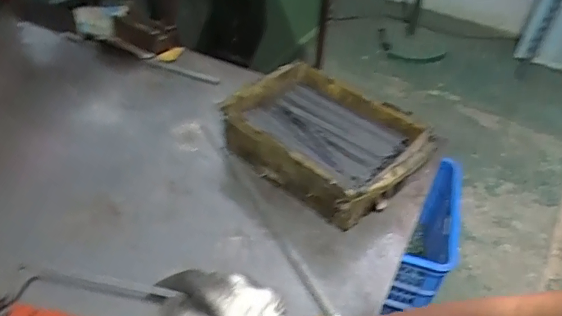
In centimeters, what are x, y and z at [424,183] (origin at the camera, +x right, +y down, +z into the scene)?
(19.8, 3.5, 61.2)

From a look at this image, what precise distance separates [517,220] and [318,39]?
130.1 cm

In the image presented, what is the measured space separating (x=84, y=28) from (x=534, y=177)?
5.198ft

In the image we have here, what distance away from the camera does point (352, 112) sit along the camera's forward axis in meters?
0.645

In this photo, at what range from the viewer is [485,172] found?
5.470 feet

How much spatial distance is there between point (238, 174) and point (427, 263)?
60.4cm

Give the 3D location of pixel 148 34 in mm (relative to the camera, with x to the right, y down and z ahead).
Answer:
(-246, -229, 820)

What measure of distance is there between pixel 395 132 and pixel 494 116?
139.1cm

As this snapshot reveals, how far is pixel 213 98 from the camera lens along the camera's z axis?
2.365 feet

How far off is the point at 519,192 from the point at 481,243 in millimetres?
321

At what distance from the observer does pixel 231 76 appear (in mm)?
740

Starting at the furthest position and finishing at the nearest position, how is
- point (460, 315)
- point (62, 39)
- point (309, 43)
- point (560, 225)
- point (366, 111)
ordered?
point (309, 43) → point (560, 225) → point (62, 39) → point (366, 111) → point (460, 315)

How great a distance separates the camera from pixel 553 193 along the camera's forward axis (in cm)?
162.7

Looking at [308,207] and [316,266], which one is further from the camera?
[308,207]

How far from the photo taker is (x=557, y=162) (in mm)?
1743

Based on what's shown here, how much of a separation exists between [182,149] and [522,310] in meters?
0.462

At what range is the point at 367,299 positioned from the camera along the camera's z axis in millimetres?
489

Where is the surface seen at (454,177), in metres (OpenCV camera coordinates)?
(0.497, 0.056, 1.272)

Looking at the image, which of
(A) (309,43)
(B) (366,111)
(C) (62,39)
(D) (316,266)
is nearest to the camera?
(D) (316,266)

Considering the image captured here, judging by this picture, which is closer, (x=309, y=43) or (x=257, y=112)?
(x=257, y=112)

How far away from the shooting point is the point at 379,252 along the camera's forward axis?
0.533 meters

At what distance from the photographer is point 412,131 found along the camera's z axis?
0.597m
